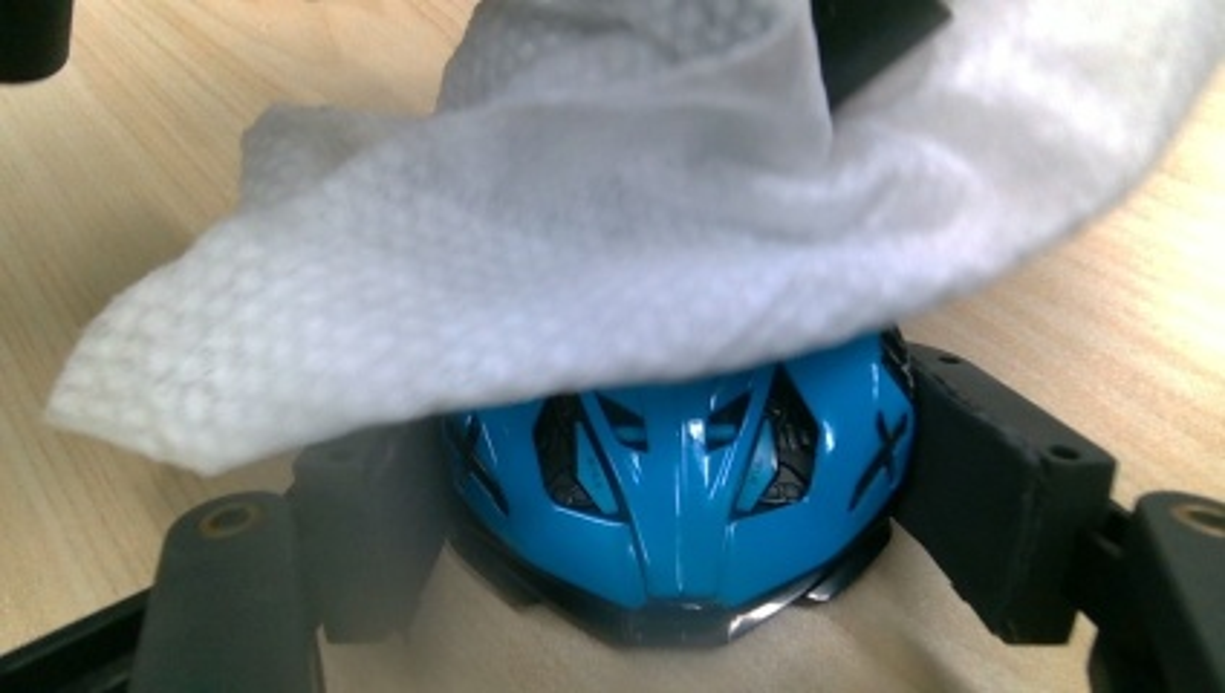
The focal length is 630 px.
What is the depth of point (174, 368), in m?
0.067
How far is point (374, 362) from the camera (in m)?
0.066
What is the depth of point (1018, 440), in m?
0.064
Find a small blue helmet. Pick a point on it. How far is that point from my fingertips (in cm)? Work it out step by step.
Where the fingertips would meet: pixel (661, 382), depth ≈ 11.2 cm
Small blue helmet: pixel (674, 503), depth ≈ 7.3 cm
Forward = object depth - fingertip depth = 7.3 - 11.2 = -3.9 cm
Right of the fingertips ≈ -0.2 cm
Down from the fingertips ≈ 1.2 cm
Distance = sqrt(forward^2 + right^2 + down^2) = sqrt((-3.9)^2 + (-0.2)^2 + 1.2^2) = 4.1 cm
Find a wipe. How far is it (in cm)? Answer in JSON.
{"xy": [631, 223], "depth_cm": 7.1}
